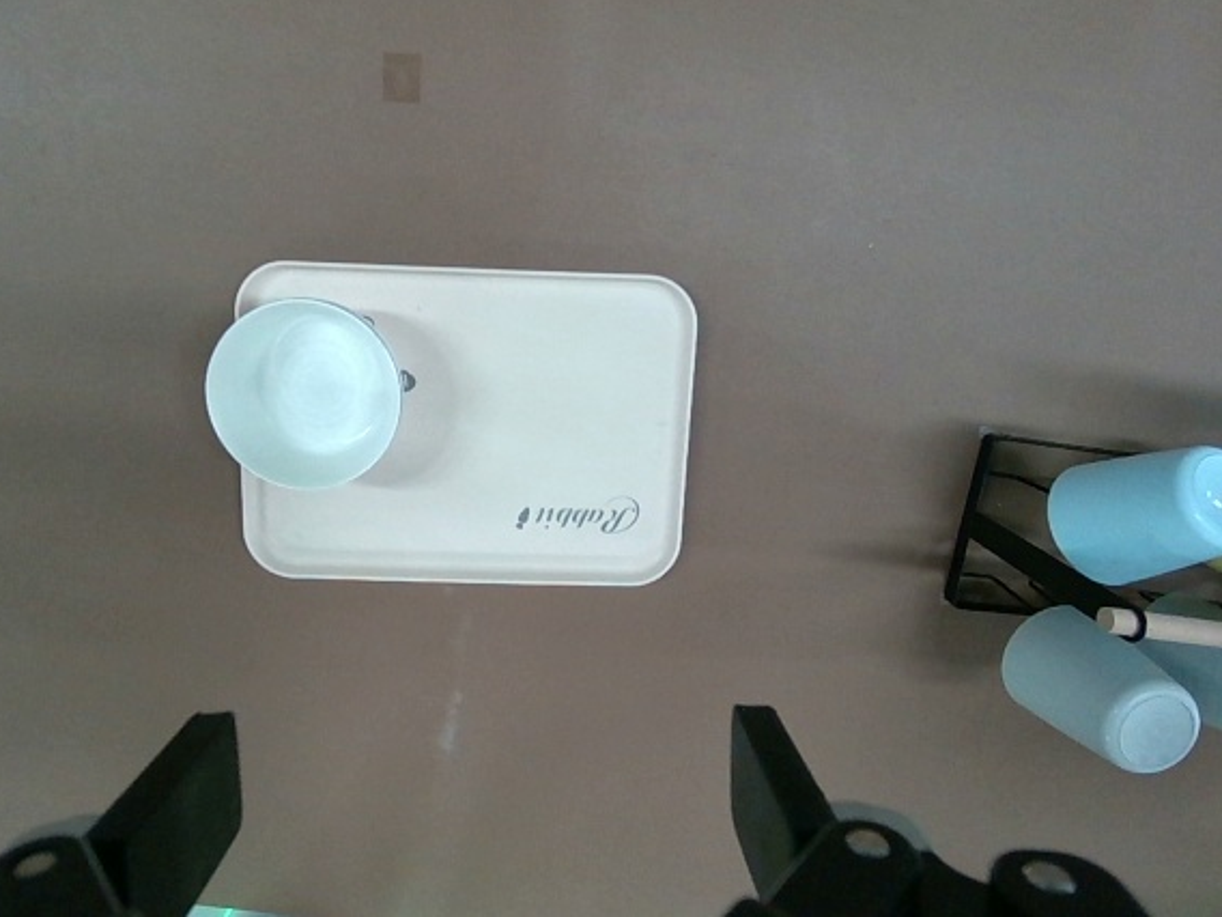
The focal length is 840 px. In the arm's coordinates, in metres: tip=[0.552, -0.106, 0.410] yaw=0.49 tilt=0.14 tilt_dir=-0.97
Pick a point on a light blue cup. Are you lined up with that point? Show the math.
Light blue cup: pixel (304, 379)
Spot straight below the gripper: (516, 363)
Offset right in the picture ≈ -0.141 m
Offset up in the picture ≈ -0.004 m
Picture right, in the arm's axes = (cos(yaw), sin(yaw)) = (cos(0.49), sin(0.49)) = (0.882, 0.471)
Picture up, in the arm's axes = (-sin(yaw), cos(yaw)) = (-0.471, 0.882)
Move = offset right × picture right + offset up × picture up = -0.141 × (0.882, 0.471) + (-0.004) × (-0.471, 0.882) = (-0.122, -0.070) m
Goal = tip + move = (0.552, -0.106) + (-0.122, -0.070) = (0.430, -0.176) m
Distance to move = √((-0.122)² + (-0.070)²) = 0.141 m
Lined up (within 0.02 m)? 0.141 ≥ 0.02, so no
